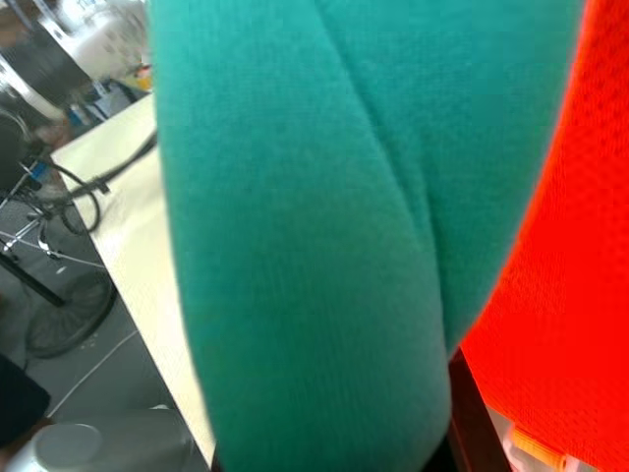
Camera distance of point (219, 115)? 2.0 in
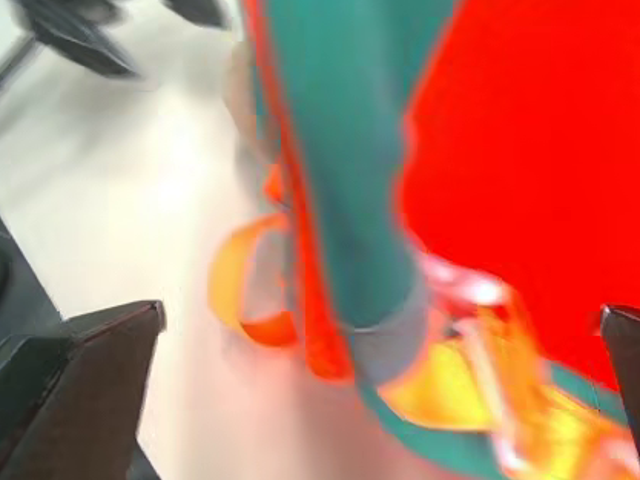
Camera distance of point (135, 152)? 14.8 in
